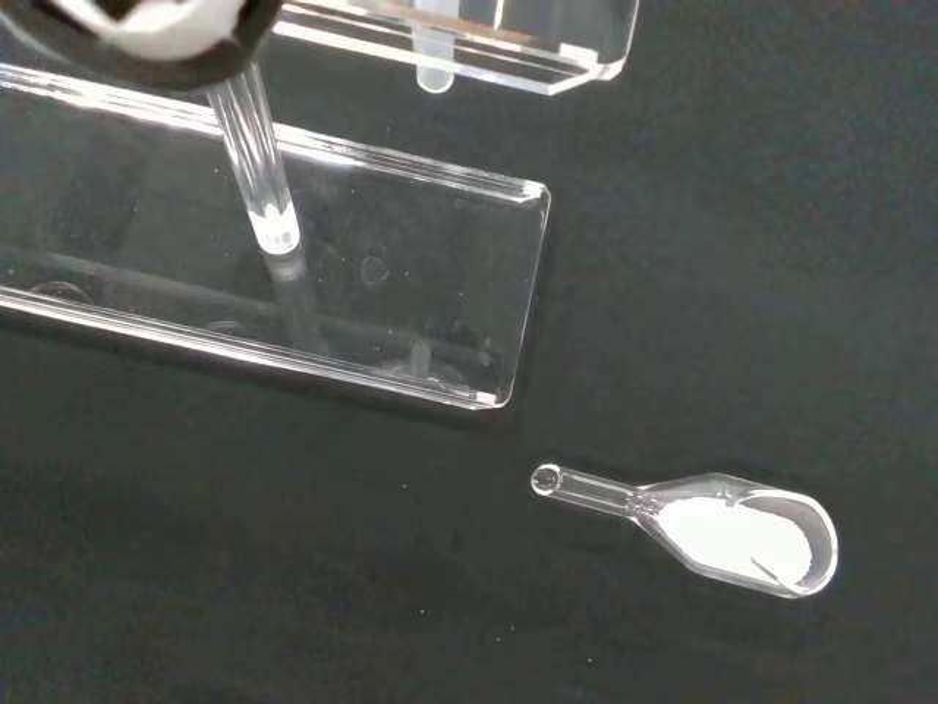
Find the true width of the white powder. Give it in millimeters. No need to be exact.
24 millimeters
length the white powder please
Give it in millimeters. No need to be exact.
54 millimeters
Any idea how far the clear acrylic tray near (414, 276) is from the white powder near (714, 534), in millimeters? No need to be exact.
147 millimeters
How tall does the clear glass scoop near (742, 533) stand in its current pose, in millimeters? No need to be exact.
20 millimeters
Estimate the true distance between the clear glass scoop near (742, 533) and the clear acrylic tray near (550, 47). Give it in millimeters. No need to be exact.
209 millimeters
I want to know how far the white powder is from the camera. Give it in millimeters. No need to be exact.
317 millimeters
